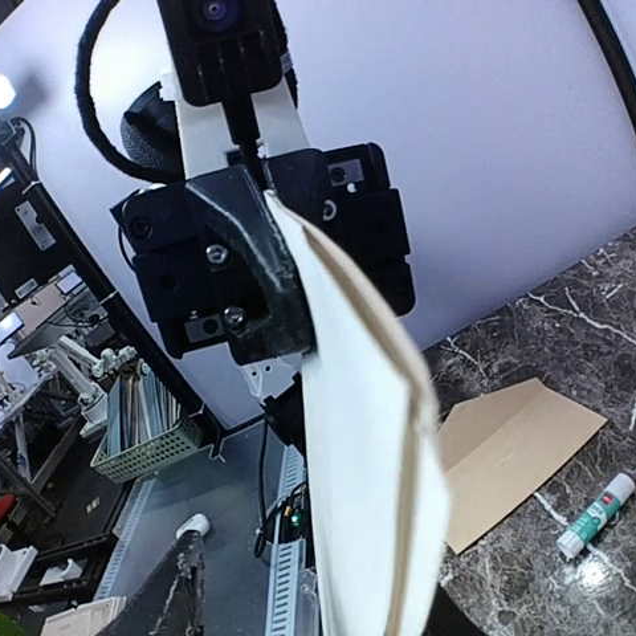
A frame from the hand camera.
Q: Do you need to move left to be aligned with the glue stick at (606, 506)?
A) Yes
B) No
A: B)
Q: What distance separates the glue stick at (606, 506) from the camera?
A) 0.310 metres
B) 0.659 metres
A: A)
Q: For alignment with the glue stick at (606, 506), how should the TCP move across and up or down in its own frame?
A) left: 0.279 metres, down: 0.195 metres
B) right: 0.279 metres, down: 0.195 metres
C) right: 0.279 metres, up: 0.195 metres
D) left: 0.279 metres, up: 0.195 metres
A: B)
